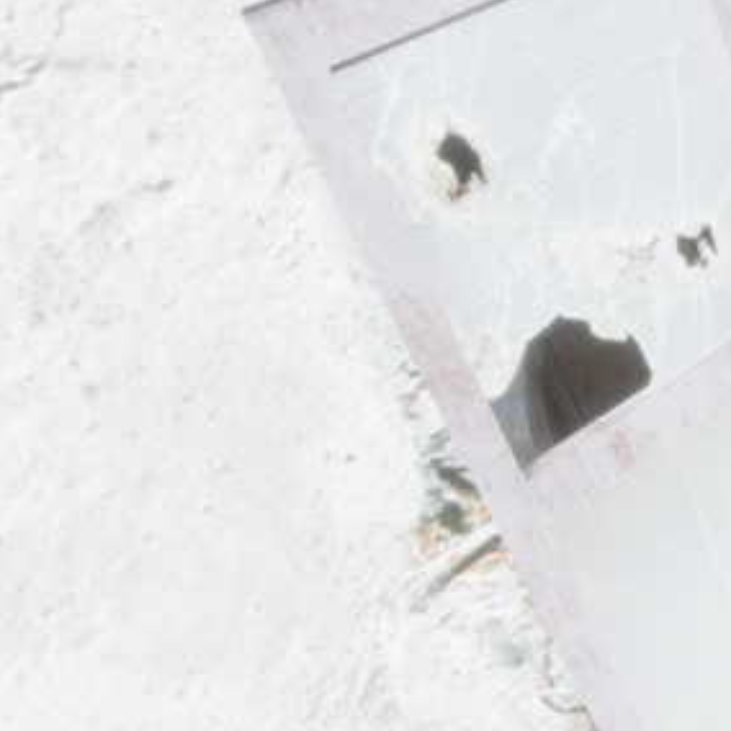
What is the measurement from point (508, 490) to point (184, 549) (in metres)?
0.81

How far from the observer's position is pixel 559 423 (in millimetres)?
9677

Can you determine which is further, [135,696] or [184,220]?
[184,220]

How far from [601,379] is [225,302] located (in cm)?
874

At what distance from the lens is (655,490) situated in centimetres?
1012

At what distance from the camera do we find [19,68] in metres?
1.72

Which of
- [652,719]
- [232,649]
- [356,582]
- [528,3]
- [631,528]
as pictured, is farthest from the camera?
[528,3]

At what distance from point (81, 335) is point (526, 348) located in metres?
8.39

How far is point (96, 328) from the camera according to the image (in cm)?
170

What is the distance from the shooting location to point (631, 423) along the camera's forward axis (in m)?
2.18

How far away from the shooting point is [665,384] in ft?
7.47

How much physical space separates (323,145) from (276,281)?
1.10 ft

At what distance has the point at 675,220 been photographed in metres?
10.1

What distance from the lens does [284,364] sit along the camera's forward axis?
1827 millimetres

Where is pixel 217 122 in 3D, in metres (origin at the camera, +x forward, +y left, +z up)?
(1.84, 0.30, 0.47)

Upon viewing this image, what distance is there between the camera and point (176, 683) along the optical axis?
1.66 meters

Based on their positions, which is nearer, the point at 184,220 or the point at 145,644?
the point at 145,644

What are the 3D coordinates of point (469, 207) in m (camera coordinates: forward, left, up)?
(23.03, -2.83, 3.96)

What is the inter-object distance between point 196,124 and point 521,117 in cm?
2330

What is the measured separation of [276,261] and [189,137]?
0.95 feet

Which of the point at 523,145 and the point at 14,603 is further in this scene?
the point at 523,145

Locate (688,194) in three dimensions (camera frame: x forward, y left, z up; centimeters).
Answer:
(1723, -653, 327)

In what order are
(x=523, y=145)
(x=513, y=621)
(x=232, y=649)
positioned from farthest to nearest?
(x=523, y=145)
(x=513, y=621)
(x=232, y=649)
